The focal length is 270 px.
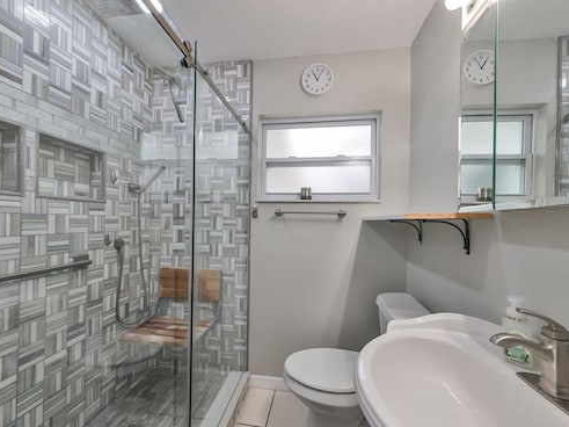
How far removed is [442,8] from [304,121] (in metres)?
0.96

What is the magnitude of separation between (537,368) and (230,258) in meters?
1.55

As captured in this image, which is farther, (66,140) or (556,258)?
(66,140)

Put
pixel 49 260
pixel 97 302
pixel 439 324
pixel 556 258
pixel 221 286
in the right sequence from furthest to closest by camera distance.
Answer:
pixel 221 286 > pixel 97 302 > pixel 49 260 > pixel 439 324 > pixel 556 258

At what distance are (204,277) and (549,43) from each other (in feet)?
5.38

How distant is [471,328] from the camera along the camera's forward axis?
91 cm

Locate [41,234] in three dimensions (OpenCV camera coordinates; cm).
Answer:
(-103, 9, 114)

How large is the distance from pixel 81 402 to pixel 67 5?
1.83 metres

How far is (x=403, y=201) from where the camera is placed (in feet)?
5.93

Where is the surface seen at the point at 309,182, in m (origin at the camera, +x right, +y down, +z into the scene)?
(0.19, -0.22, 2.00)

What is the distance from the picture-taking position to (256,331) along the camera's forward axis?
6.20 ft

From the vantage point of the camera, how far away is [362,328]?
179 centimetres

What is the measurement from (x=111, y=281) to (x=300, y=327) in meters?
1.19

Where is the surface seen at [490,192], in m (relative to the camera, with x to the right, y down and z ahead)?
(0.75, -0.08, 0.98)

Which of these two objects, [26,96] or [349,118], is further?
[349,118]

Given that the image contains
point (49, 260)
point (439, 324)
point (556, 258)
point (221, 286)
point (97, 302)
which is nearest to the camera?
point (556, 258)

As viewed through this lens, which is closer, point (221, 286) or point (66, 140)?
point (66, 140)

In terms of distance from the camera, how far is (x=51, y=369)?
1.17 metres

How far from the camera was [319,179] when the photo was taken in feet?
6.55

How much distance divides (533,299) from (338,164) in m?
1.39

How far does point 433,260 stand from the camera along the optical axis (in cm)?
143

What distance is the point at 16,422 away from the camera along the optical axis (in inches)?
40.9

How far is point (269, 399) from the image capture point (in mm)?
1731
